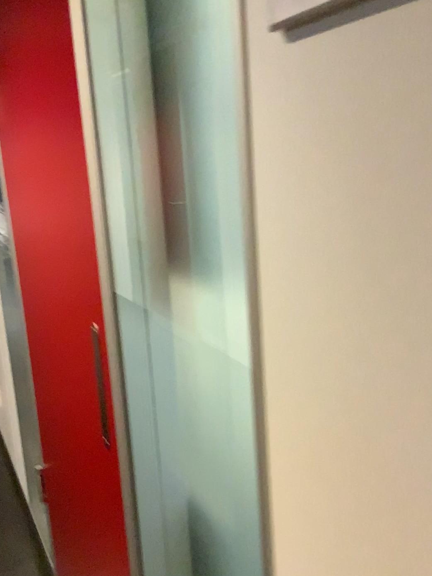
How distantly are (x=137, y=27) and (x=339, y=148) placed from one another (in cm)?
59

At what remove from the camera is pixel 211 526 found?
106 centimetres

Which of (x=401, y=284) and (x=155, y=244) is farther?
(x=155, y=244)

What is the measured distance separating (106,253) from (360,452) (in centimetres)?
64

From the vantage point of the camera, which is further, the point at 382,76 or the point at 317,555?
the point at 317,555

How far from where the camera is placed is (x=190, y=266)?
982mm

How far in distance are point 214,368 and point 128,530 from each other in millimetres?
376

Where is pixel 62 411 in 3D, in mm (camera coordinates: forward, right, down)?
(1520, -356, 289)

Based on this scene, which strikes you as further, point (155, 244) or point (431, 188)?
point (155, 244)

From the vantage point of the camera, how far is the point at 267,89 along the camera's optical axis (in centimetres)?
52

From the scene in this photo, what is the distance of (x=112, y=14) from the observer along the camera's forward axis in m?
0.93

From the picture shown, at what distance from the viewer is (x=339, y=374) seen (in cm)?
47

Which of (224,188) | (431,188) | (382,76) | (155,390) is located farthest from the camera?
(155,390)

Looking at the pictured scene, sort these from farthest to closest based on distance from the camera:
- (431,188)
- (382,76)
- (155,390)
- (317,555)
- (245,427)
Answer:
1. (155,390)
2. (245,427)
3. (317,555)
4. (382,76)
5. (431,188)

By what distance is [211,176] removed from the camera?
0.90 meters

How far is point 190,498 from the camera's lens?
106cm

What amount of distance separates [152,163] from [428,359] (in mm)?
655

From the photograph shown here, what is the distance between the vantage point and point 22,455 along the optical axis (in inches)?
101

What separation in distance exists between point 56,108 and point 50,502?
113cm

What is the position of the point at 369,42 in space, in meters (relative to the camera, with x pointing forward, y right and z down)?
(0.40, 0.09, -0.15)

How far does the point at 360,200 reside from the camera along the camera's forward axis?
0.43 metres

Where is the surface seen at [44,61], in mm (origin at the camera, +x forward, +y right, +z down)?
(1198, -314, -413)

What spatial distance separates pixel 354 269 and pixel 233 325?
0.46 m
